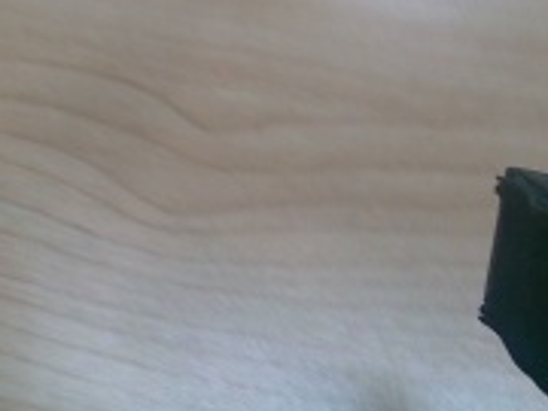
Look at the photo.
Depth of the point at (354, 123) from the viewer? (in inches) A rough figure will do. 7
Depth of the point at (418, 129) from the viewer? (in inches) A rough figure will do. 7
Depth of the point at (62, 232) from the viewer? (in inches) A rough figure will do. 6
